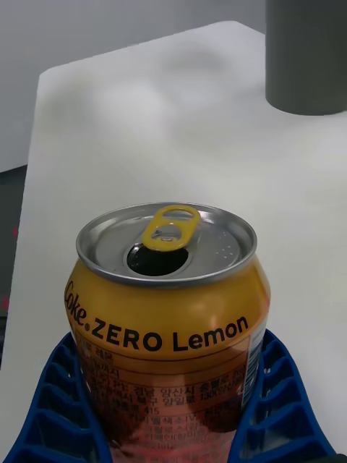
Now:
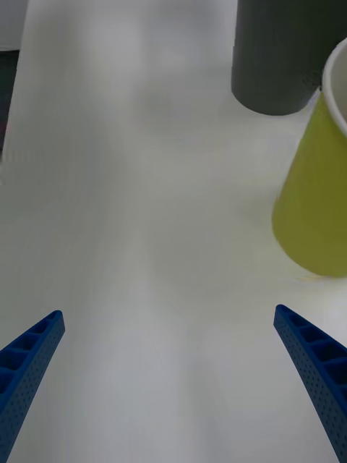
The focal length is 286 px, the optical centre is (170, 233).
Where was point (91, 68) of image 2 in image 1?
[111, 121]
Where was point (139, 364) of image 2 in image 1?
out of view
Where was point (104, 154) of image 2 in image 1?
[151, 191]
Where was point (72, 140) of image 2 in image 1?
[108, 186]
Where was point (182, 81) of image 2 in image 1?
[213, 109]
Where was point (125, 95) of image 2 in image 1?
[156, 134]
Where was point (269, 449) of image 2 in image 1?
out of view
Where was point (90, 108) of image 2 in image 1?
[120, 154]
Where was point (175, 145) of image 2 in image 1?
[233, 163]
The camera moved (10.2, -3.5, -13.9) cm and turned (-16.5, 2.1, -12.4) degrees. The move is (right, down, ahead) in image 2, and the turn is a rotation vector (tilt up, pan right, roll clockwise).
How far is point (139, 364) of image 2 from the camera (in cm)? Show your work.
In image 1: out of view, so can't triangulate
Estimated depth ≈ 36.2 cm
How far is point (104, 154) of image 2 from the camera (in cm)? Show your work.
In image 1: (151, 191)
Lens distortion: small
With the camera's turn undone = (151, 191) rotated by (16.5, -2.1, 12.4) degrees = (158, 96)
Disparity in y = 96 − 154 = -58 px
Pixels from centre = 96 − 233 = -137 px
Depth = (focal length × move down − pixels from centre × move ahead) ÷ disparity = (286 × (-3.5) − (-137) × (-13.9)) ÷ (-58) = (-1001 − 1904.3) ÷ (-58) = -2905.3 ÷ (-58) = 50.1 cm
